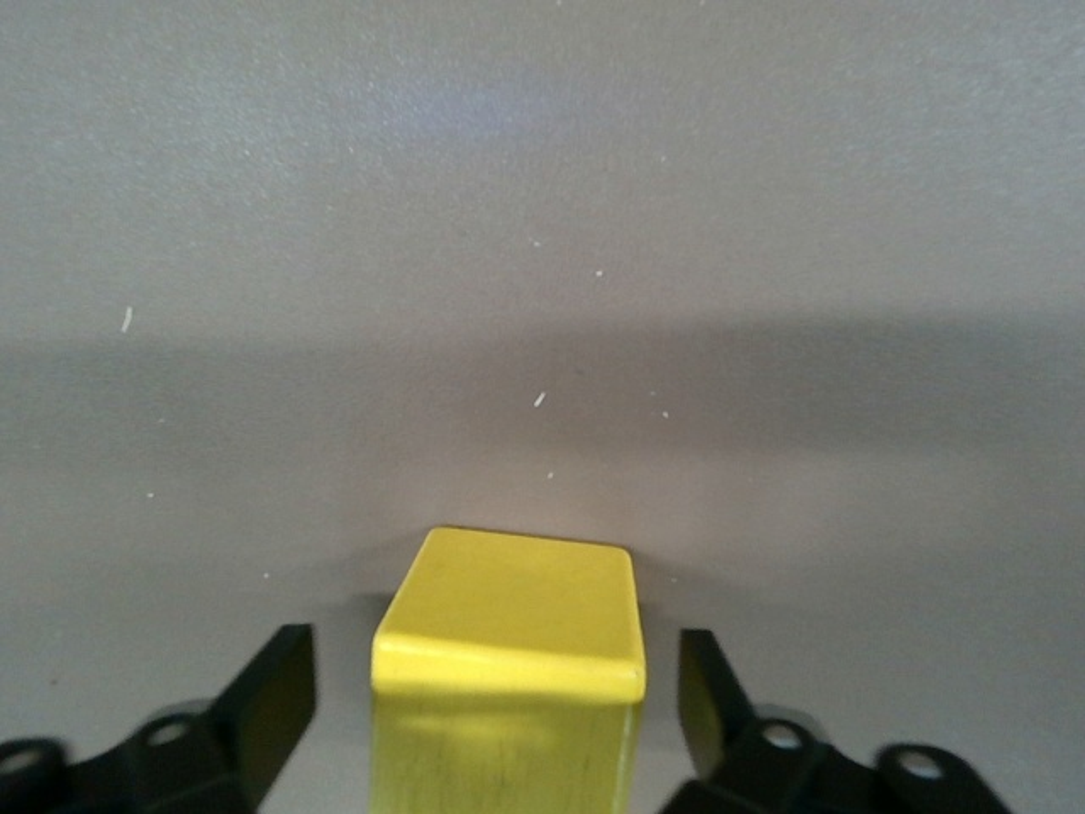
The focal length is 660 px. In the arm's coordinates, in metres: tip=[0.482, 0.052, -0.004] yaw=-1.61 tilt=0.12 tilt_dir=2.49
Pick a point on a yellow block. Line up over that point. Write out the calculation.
Yellow block: pixel (511, 648)
Where the gripper would land: (503, 648)
Gap right in the image ≈ 0.007 m
Gap up in the image ≈ 0.025 m
Image right, in the arm's axes = (cos(yaw), sin(yaw)) = (cos(-1.61), sin(-1.61)) = (-0.039, -0.999)
Image up, in the arm's axes = (-sin(yaw), cos(yaw)) = (0.999, -0.039)
Move = gap right * image right + gap up * image up = 0.007 * (-0.039, -0.999) + 0.025 * (0.999, -0.039) = (0.025, -0.008) m
New position = tip + move = (0.482, 0.052) + (0.025, -0.008) = (0.507, 0.044) m
Distance to move = sqrt(0.025^2 + (-0.008)^2) = 0.026 m
Already lined up (within 0.02 m)? 0.026 >= 0.02, so no
